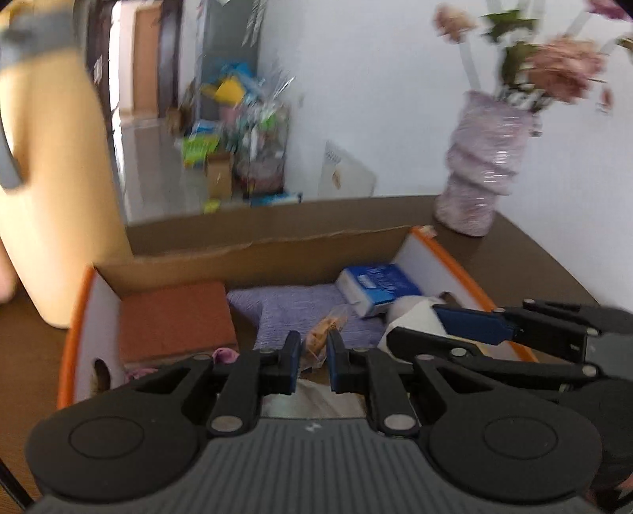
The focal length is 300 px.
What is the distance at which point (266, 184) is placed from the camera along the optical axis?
196.3 cm

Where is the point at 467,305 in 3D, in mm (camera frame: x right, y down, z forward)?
(143, 38, 249)

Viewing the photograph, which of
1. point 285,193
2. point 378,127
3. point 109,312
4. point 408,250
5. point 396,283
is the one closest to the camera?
point 109,312

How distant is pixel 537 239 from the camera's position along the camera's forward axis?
1.713 feet

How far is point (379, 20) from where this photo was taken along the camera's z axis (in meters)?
0.822

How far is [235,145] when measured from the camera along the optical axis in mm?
2054

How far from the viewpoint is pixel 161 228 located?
36.4 cm

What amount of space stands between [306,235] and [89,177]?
277 millimetres

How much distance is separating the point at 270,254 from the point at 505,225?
53.3 centimetres

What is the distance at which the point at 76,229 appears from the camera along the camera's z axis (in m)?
0.187

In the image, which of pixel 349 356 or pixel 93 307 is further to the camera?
pixel 93 307

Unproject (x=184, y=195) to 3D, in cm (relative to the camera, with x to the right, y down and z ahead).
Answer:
(-96.3, -51.2, 201.8)

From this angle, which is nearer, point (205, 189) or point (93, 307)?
point (93, 307)

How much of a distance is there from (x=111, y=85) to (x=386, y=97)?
4.140 m

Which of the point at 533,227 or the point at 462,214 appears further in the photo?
the point at 533,227

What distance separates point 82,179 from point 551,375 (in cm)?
31.4

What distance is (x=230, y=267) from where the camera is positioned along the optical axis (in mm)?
259

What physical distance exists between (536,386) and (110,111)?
4676 millimetres

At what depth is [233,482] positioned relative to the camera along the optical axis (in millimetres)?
39

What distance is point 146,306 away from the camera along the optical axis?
0.227 m

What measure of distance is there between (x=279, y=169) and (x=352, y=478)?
2.026 meters

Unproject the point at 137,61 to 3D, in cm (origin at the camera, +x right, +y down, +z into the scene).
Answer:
(-258.7, -296.2, 298.2)

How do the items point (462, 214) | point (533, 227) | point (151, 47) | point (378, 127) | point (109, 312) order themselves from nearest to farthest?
point (109, 312) < point (462, 214) < point (533, 227) < point (378, 127) < point (151, 47)
